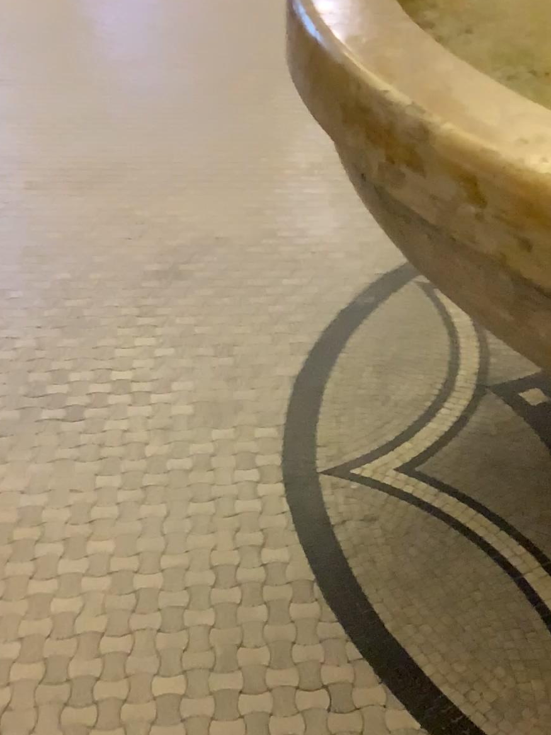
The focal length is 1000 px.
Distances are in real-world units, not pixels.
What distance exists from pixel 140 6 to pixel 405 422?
2678 mm

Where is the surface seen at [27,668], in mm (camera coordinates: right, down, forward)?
(-347, 422, 1397)

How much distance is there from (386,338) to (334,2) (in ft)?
3.06

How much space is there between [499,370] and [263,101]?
1544 millimetres

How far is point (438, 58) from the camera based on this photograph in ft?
3.61

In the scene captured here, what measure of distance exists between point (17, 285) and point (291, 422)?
782 millimetres

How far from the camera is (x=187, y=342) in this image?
81.9 inches

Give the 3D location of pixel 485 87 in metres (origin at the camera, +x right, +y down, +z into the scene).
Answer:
(0.21, -0.28, 1.03)

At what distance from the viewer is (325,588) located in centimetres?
152

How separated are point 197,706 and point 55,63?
104 inches

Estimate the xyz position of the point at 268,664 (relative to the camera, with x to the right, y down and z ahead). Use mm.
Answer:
(-11, 423, 1404)

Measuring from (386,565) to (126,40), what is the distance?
2662mm

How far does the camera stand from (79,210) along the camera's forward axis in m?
2.57

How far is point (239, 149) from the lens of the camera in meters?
2.90

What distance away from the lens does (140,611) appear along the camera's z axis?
1480mm

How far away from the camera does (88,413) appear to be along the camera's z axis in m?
1.88

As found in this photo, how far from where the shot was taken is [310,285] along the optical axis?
89.4 inches

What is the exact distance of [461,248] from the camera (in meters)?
0.98
